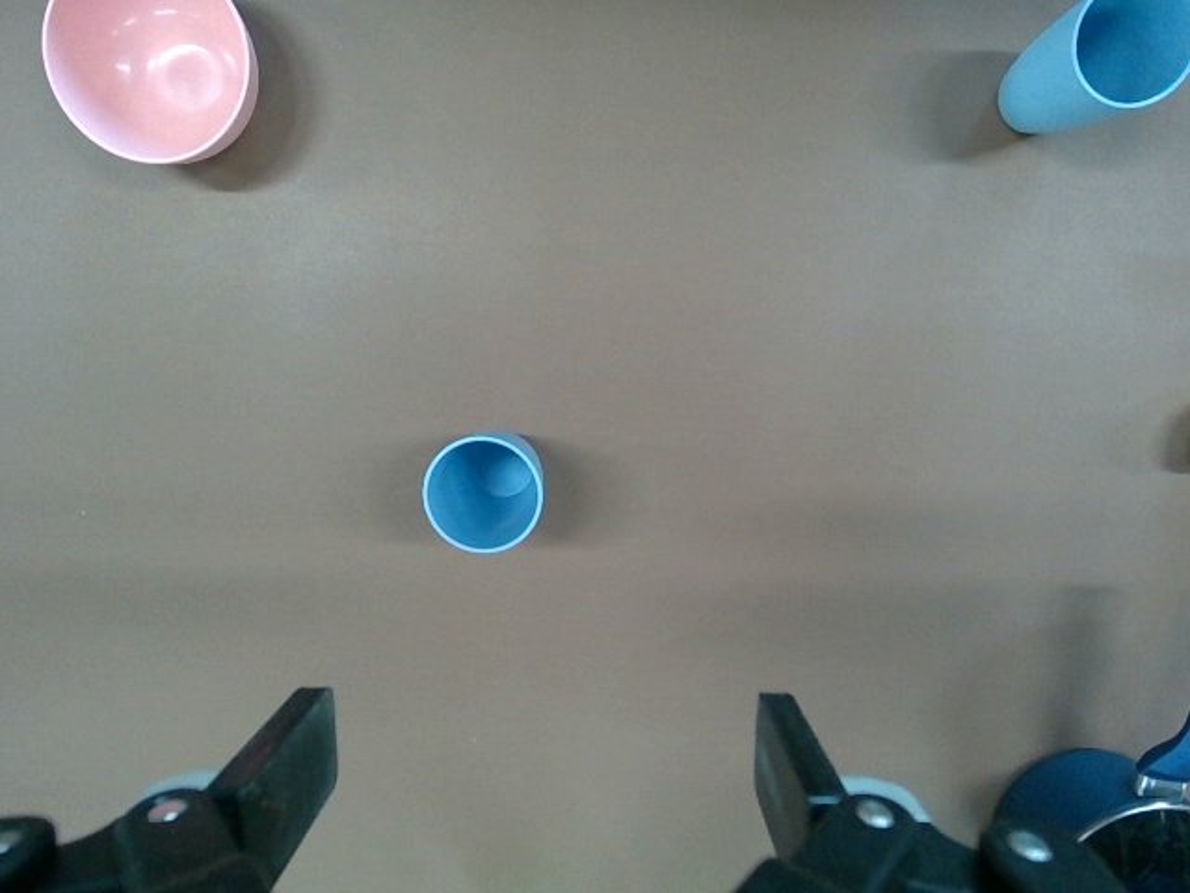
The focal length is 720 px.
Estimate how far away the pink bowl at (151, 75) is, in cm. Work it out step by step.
Actual size ≈ 13.7 cm
Opposite edges: (51, 81), (255, 81)
Size in pixels = 255 − 51 = 204 px
Depth = focal length × actual size ÷ size in pixels = 720 × 13.7 ÷ 204 = 48.4 cm
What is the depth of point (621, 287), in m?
0.553
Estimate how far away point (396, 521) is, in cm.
58.3
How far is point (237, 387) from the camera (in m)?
0.564
